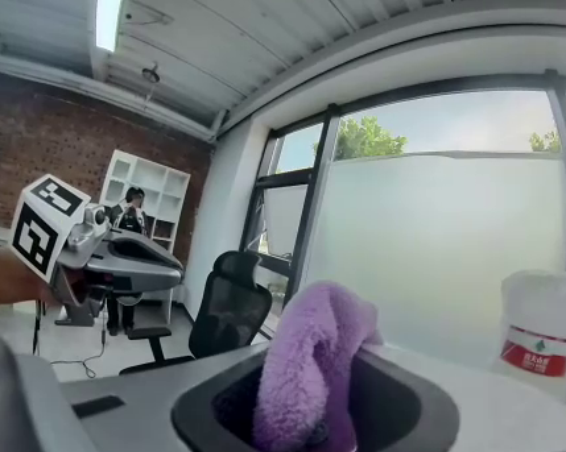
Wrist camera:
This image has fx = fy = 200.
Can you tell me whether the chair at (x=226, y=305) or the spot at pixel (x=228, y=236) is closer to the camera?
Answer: the chair at (x=226, y=305)
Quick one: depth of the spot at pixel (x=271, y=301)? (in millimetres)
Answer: approx. 912 millimetres
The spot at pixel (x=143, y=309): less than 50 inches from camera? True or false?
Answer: false
